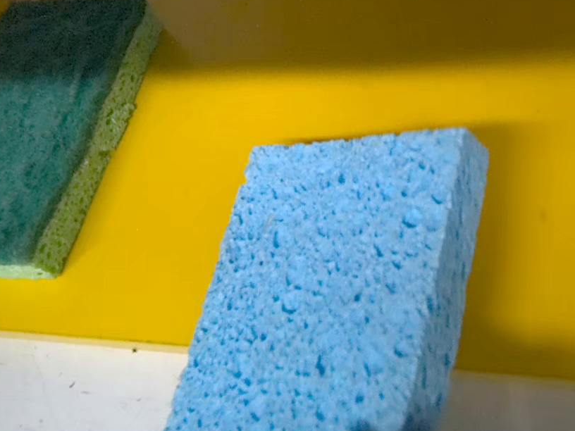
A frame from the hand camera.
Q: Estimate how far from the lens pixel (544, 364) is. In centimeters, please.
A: Pixel (544, 364) sits about 11.7 cm away.
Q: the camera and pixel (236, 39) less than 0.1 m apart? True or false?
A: False
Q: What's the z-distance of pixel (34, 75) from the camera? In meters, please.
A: Maybe 0.212 m.
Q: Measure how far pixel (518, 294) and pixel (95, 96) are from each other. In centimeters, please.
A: The distance is about 16.4 cm.
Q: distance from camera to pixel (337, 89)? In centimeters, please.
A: Close to 17.8 cm.
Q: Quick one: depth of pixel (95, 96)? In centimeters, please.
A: 19.6 cm, roughly.
